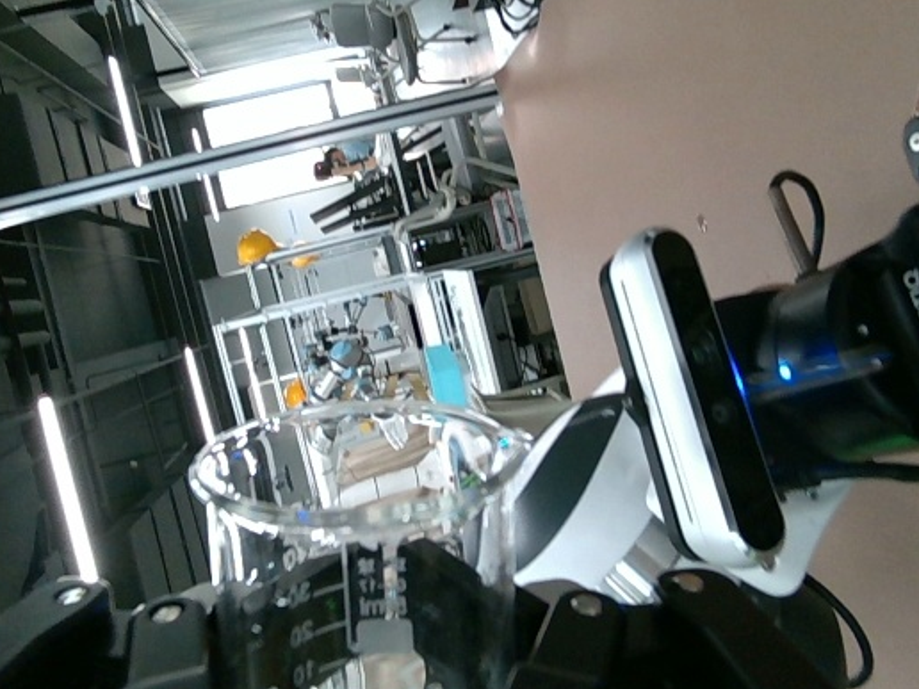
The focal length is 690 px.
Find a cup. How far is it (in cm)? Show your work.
Pixel: (362, 551)
Opposite edges: (211, 556), (513, 556)
Span in pixels = 513 - 211 = 302 px
True span: about 4.5 cm
Depth = focal length * true span / span in pixels = 690 * 4.5 / 302 = 10.3 cm
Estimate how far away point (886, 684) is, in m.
0.556
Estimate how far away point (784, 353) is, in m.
0.259
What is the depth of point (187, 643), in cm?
10.1
